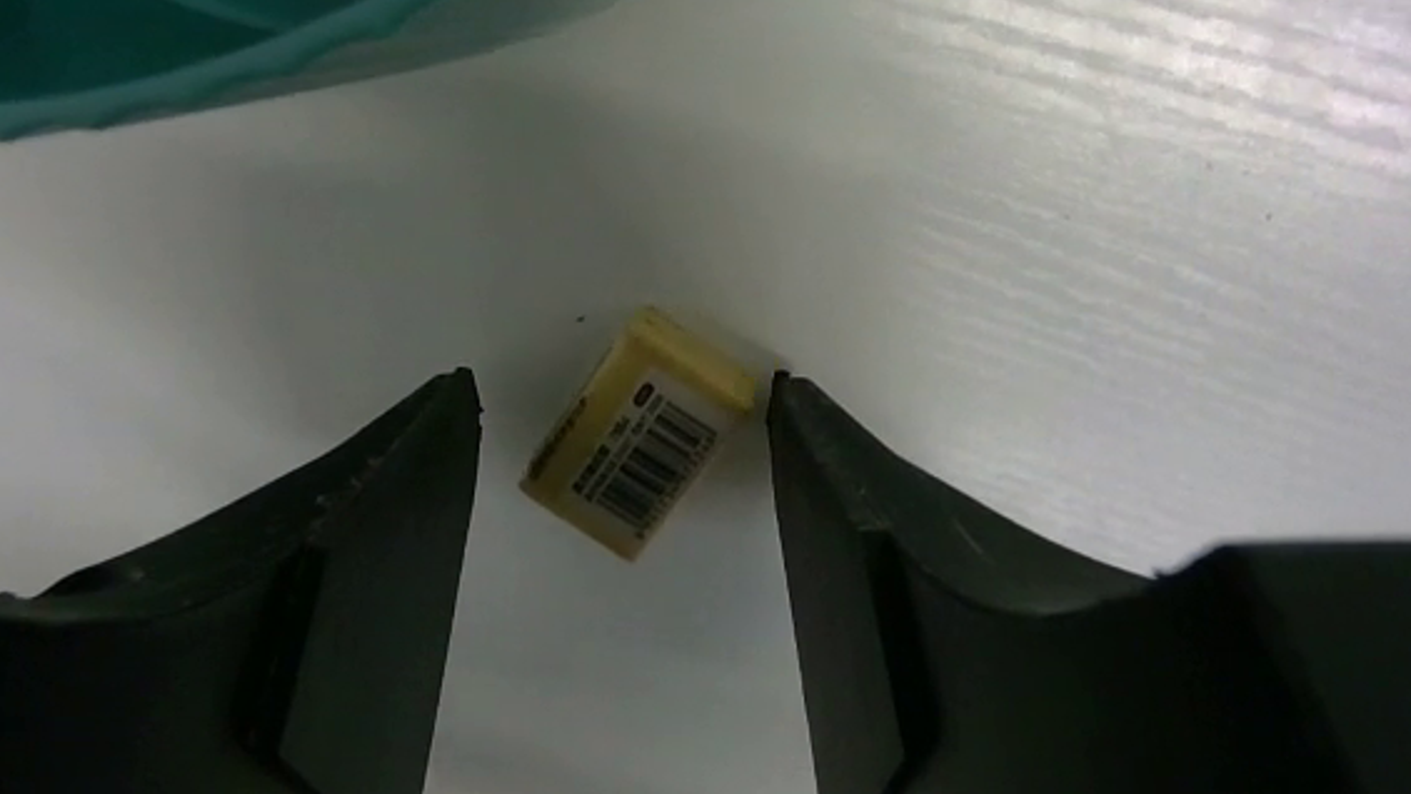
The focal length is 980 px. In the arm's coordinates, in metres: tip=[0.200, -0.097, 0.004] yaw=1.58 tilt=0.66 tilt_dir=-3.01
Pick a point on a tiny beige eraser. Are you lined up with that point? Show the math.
Tiny beige eraser: pixel (640, 468)
Where the gripper would land if lowered vertically: (619, 401)
Gap right in the image: about 0.004 m
Gap up in the image: about -0.008 m
Image right, in the arm's axes = (cos(yaw), sin(yaw)) = (cos(1.58), sin(1.58)) = (-0.009, 1.000)
Image up, in the arm's axes = (-sin(yaw), cos(yaw)) = (-1.000, -0.009)
Move = gap right * image right + gap up * image up = 0.004 * (-0.009, 1.000) + (-0.008) * (-1.000, -0.009) = (0.008, 0.004) m
Goal = tip + move = (0.200, -0.097) + (0.008, 0.004) = (0.208, -0.093) m
Distance to move = sqrt(0.008^2 + 0.004^2) = 0.009 m
Lined up (within 0.02 m)? 0.009 < 0.02, so yes
